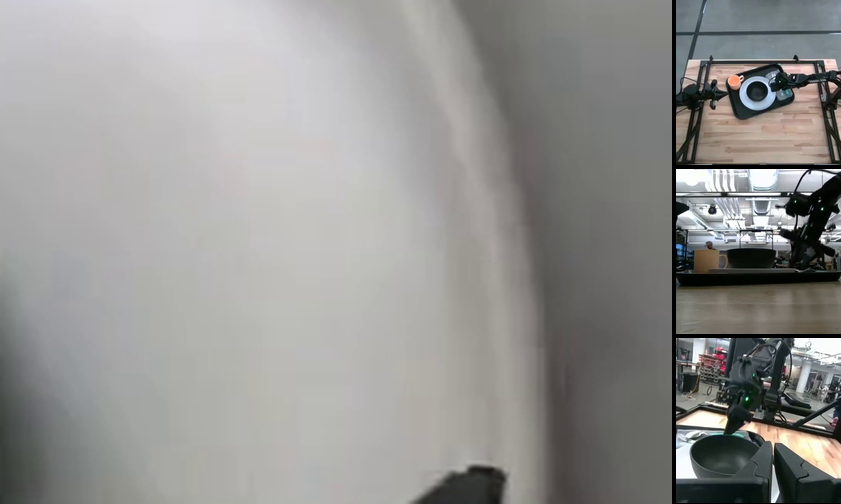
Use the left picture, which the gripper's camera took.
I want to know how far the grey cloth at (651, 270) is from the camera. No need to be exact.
14 centimeters or so.
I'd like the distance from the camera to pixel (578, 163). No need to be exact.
It's roughly 15 centimeters from the lens.
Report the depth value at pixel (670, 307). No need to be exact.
About 14 centimeters.
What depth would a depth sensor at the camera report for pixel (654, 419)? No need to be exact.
I'd estimate 13 centimeters.
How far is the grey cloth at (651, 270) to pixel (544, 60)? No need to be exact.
Around 4 centimeters.
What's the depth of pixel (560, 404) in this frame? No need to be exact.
The depth is 14 centimeters.
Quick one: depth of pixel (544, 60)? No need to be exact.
Depth: 15 centimeters.
